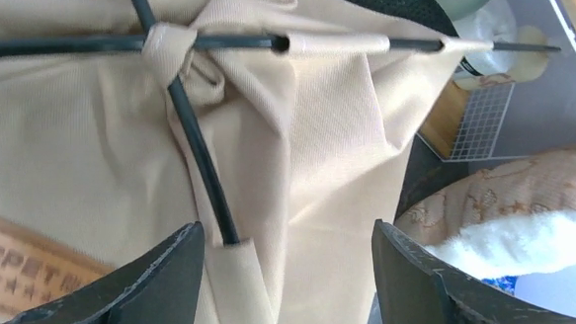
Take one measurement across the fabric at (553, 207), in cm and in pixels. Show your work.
Actual size ≈ 11.3 cm
Edge pixels: (540, 154), (569, 265)
Apparent size = √((569 − 540)² + (265 − 154)²) = 115 px
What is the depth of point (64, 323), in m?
0.066
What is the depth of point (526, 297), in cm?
75.4
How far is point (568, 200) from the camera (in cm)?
36.6
